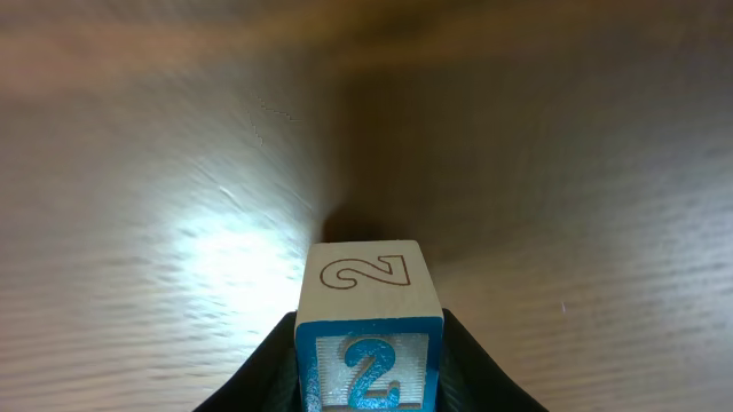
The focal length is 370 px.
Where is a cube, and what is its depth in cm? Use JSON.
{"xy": [370, 313], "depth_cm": 7.5}
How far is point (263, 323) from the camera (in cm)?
11.9
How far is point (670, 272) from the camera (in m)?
0.116
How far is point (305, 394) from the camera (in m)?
0.079
